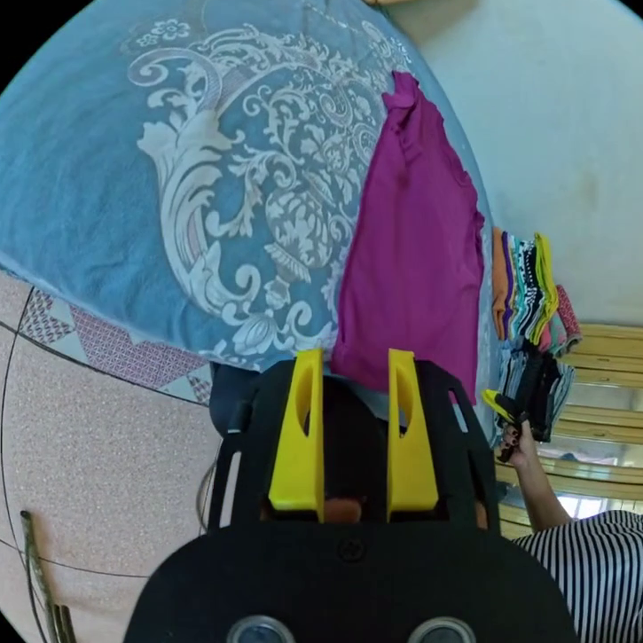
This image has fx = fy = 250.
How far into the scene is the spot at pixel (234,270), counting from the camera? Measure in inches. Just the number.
7.7

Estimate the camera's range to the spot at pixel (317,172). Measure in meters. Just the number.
0.265

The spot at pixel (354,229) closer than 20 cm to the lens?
No.

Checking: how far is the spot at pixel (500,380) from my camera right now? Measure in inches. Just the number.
48.6

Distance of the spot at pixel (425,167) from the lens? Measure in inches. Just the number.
18.9

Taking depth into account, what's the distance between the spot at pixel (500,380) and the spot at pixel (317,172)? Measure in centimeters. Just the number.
155.3

